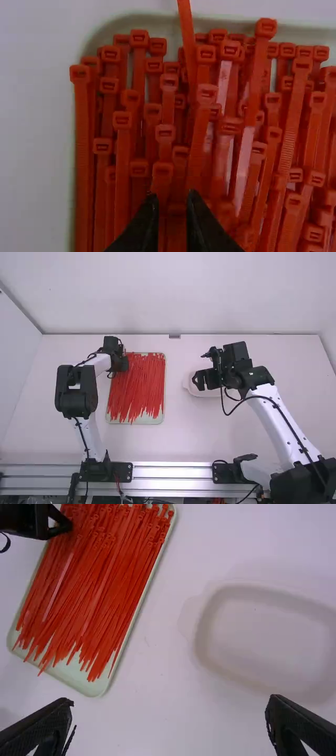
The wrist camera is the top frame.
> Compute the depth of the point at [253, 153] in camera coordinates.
4.0 in.
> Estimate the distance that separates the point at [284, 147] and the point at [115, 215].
3.6 in.
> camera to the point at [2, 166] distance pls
4.3 in.
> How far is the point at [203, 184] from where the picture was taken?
3.9 in.
